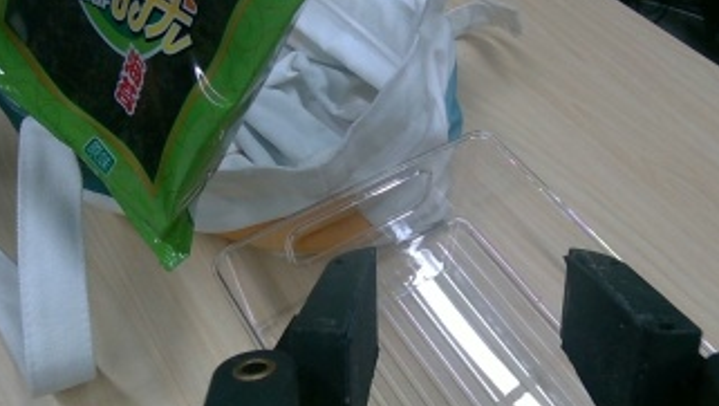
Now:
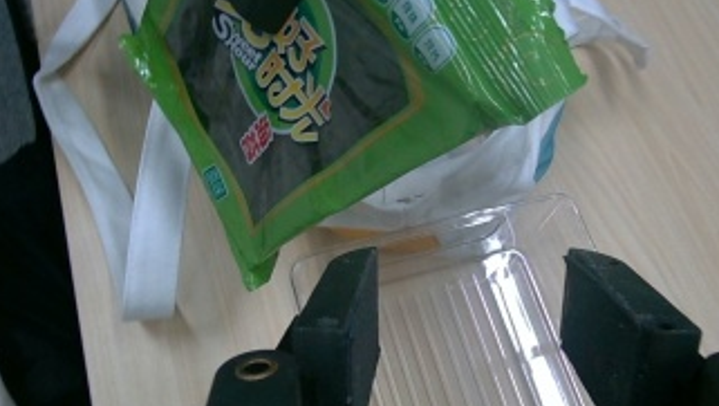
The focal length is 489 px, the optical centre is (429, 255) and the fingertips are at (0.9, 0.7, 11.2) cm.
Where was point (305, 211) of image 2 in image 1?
[199, 126]
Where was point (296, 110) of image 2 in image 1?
[162, 21]
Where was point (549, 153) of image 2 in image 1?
[458, 115]
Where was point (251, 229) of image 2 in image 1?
[151, 187]
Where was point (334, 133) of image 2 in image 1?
[206, 27]
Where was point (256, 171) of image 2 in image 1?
[139, 119]
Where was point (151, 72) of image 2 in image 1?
[3, 69]
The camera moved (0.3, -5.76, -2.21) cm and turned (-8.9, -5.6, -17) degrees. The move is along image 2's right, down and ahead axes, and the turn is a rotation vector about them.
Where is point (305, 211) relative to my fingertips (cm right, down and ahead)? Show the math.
Same point in image 1: (199, 126)
Lens distortion: small
Without the rotation = (199, 126) rotated by (8.9, 5.6, 17) degrees = (301, -10)
Disparity in y = -10 - 211 = -221 px
Pixels from centre = -10 - 255 = -265 px
Depth = (focal length * move down - pixels from centre * move ahead) / disparity = (489 * (-5.76) - (-265) * (-2.21)) / (-221) = (-2816.64 - 585.65) / (-221) = -3402.29 / (-221) = 15.4 cm
Right of the camera = (x - centre x) * depth / focal length = (305 - 429) * 15.4 / 489 = -3.9 cm
Down from the camera = (y - centre y) * depth / focal length = (211 - 255) * 15.4 / 489 = -1.4 cm
From the fingertips = (right, down, depth) - fingertips = (-3.9, -1.4, 15.4) - (0.9, 0.7, 11.2) = (-4.8, -2.1, 4.2) cm
Is that point where the fingertips would close? no
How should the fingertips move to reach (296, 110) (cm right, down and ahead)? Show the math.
Same point in image 1: (162, 21)
Lens distortion: small
Without the rotation = (162, 21) rotated by (8.9, 5.6, 17) degrees = (291, -135)
Disparity in y = -135 - 110 = -245 px
Pixels from centre = -135 - 255 = -390 px
Depth = (focal length * move down - pixels from centre * move ahead) / disparity = (489 * (-5.76) - (-390) * (-2.21)) / (-245) = (-2816.64 - 861.9) / (-245) = -3678.54 / (-245) = 15.0 cm
Right of the camera = (x - centre x) * depth / focal length = (296 - 429) * 15.0 / 489 = -4.1 cm
Down from the camera = (y - centre y) * depth / focal length = (110 - 255) * 15.0 / 489 = -4.4 cm
From the fingertips = (right, down, depth) - fingertips = (-4.1, -4.4, 15.0) - (0.9, 0.7, 11.2) = (-5.0, -5.1, 3.8) cm
Is that point where the fingertips would close? no
